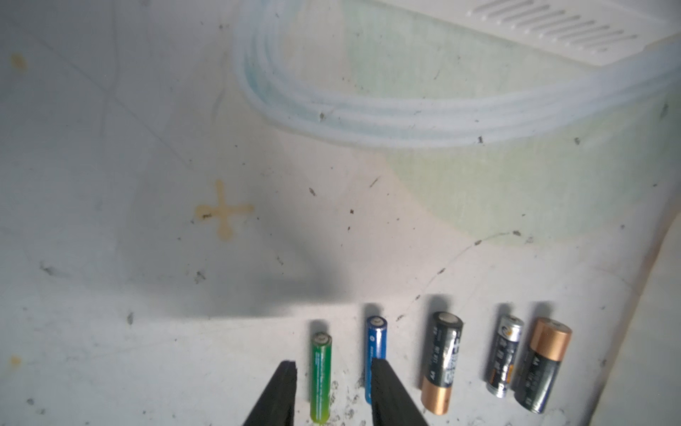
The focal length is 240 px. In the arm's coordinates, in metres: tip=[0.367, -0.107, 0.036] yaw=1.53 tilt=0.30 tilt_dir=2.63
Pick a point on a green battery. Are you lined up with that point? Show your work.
Green battery: at (320, 386)
Going straight down, the gripper lands at: (327, 324)
Gap right in the image ~ -0.004 m
Gap up in the image ~ -0.025 m
Image right, in the arm's axes = (cos(yaw), sin(yaw)) = (cos(1.53), sin(1.53)) = (0.041, 0.999)
Image up, in the arm's axes = (-sin(yaw), cos(yaw)) = (-0.999, 0.041)
Move = gap right * image right + gap up * image up = -0.004 * (0.041, 0.999) + (-0.025) * (-0.999, 0.041) = (0.025, -0.005) m
Goal = tip + move = (0.367, -0.107) + (0.025, -0.005) = (0.392, -0.112) m
Length of the move = sqrt(0.025**2 + (-0.005)**2) = 0.025 m
Lined up (within 0.02 m)? 0.025 >= 0.02, so no
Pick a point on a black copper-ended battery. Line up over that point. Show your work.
Black copper-ended battery: at (552, 334)
Going straight down, the gripper lands at: (327, 324)
Gap right in the image ~ 0.117 m
Gap up in the image ~ -0.008 m
Image right, in the arm's axes = (cos(yaw), sin(yaw)) = (cos(1.53), sin(1.53)) = (0.041, 0.999)
Image up, in the arm's axes = (-sin(yaw), cos(yaw)) = (-0.999, 0.041)
Move = gap right * image right + gap up * image up = 0.117 * (0.041, 0.999) + (-0.008) * (-0.999, 0.041) = (0.013, 0.117) m
Goal = tip + move = (0.367, -0.107) + (0.013, 0.117) = (0.380, 0.010) m
Length of the move = sqrt(0.013**2 + 0.117**2) = 0.118 m
Lined up to begin with (within 0.02 m)? 0.118 >= 0.02, so no
